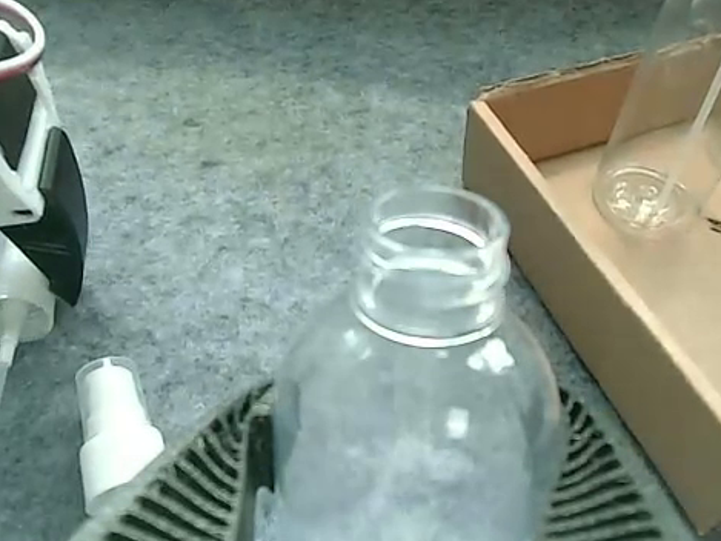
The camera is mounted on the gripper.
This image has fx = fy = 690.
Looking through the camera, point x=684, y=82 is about 21.6 centimetres away.
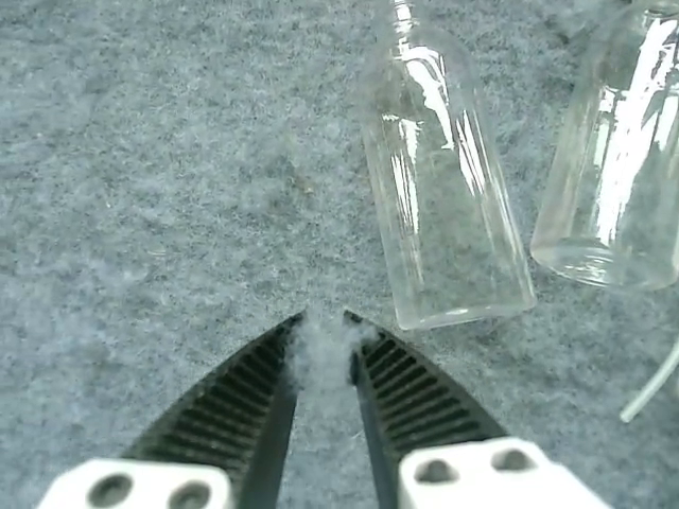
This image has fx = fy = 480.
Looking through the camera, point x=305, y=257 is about 17.3 centimetres away.
